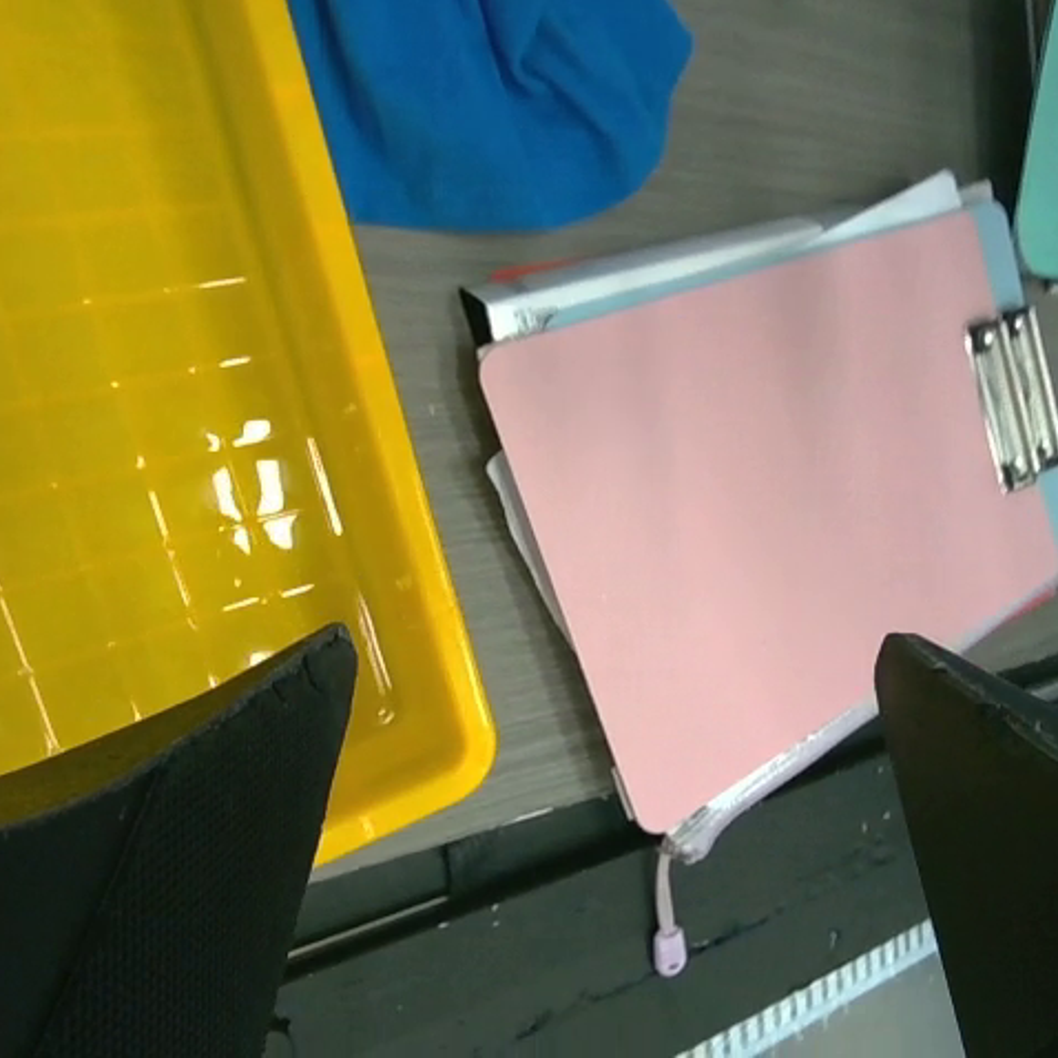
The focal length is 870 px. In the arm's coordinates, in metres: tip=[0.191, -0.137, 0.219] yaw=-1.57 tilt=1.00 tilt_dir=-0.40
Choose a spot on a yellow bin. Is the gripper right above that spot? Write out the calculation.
Yellow bin: at (178, 481)
Going straight down, the gripper lands at: (340, 586)
Error right in the image ~ -0.055 m
Error up in the image ~ 0.038 m
Image right, in the arm's axes = (cos(yaw), sin(yaw)) = (cos(-1.57), sin(-1.57)) = (0.001, -1.000)
Image up, in the arm's axes = (-sin(yaw), cos(yaw)) = (1.000, 0.001)
Move = error right * image right + error up * image up = -0.055 * (0.001, -1.000) + 0.038 * (1.000, 0.001) = (0.038, 0.055) m
Target = tip + move = (0.191, -0.137) + (0.038, 0.055) = (0.229, -0.082) m
Distance to move = sqrt(0.038**2 + 0.055**2) = 0.067 m
Lined up (within 0.02 m)? 0.067 >= 0.02, so no
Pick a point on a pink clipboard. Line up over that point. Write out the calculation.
Pink clipboard: at (753, 454)
Going straight down, the gripper lands at: (340, 586)
Error right in the image ~ 0.183 m
Error up in the image ~ 0.057 m
Image right, in the arm's axes = (cos(yaw), sin(yaw)) = (cos(-1.57), sin(-1.57)) = (0.001, -1.000)
Image up, in the arm's axes = (-sin(yaw), cos(yaw)) = (1.000, 0.001)
Move = error right * image right + error up * image up = 0.183 * (0.001, -1.000) + 0.057 * (1.000, 0.001) = (0.057, -0.183) m
Target = tip + move = (0.191, -0.137) + (0.057, -0.183) = (0.248, -0.320) m
Distance to move = sqrt(0.057**2 + (-0.183)**2) = 0.192 m
Already lined up (within 0.02 m)? 0.192 >= 0.02, so no
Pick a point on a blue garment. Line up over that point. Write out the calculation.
Blue garment: at (476, 111)
Going straight down, the gripper lands at: (340, 586)
Error right in the image ~ 0.039 m
Error up in the image ~ 0.173 m
Image right, in the arm's axes = (cos(yaw), sin(yaw)) = (cos(-1.57), sin(-1.57)) = (0.001, -1.000)
Image up, in the arm's axes = (-sin(yaw), cos(yaw)) = (1.000, 0.001)
Move = error right * image right + error up * image up = 0.039 * (0.001, -1.000) + 0.173 * (1.000, 0.001) = (0.173, -0.039) m
Target = tip + move = (0.191, -0.137) + (0.173, -0.039) = (0.364, -0.176) m
Distance to move = sqrt(0.173**2 + (-0.039)**2) = 0.177 m
Already lined up (within 0.02 m)? 0.177 >= 0.02, so no
